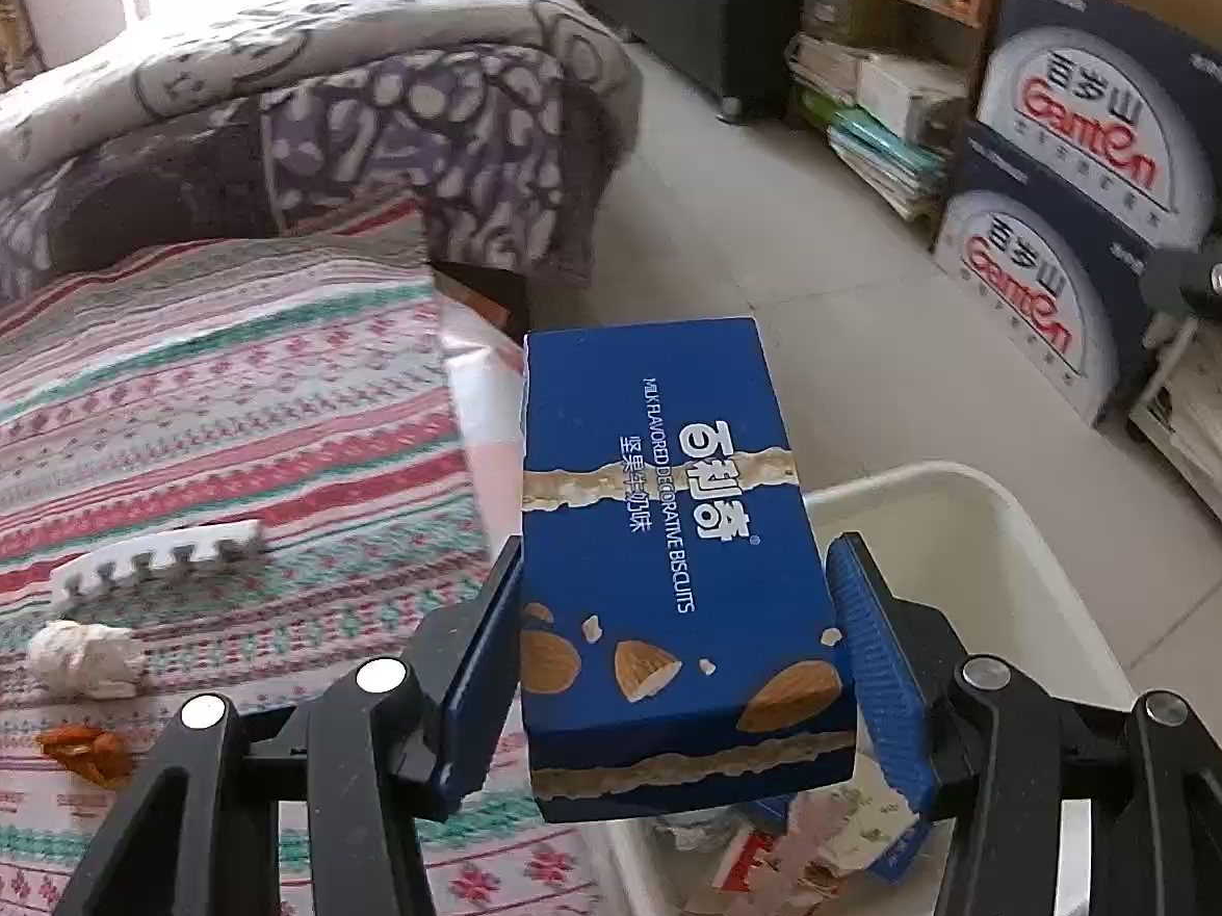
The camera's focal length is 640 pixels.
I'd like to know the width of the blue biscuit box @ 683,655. 0.052 m.
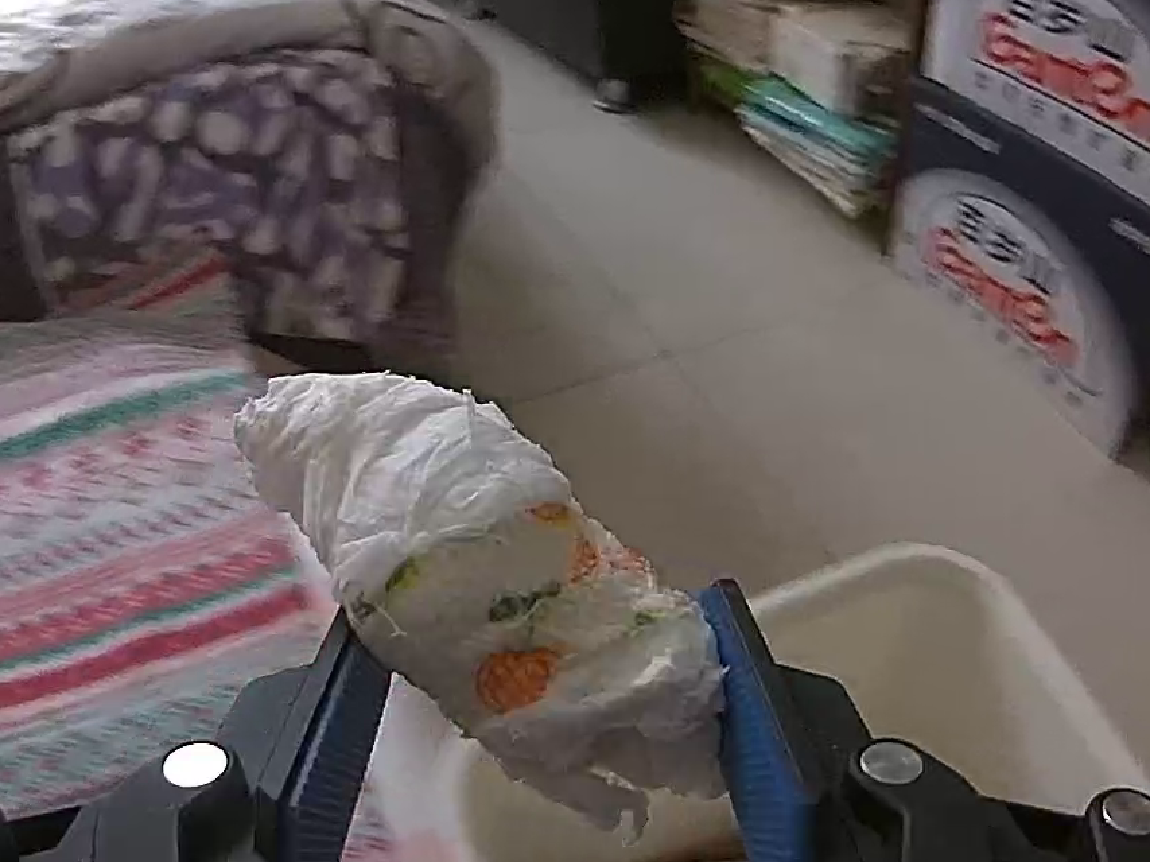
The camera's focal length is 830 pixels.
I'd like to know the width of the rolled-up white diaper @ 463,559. 0.032 m.
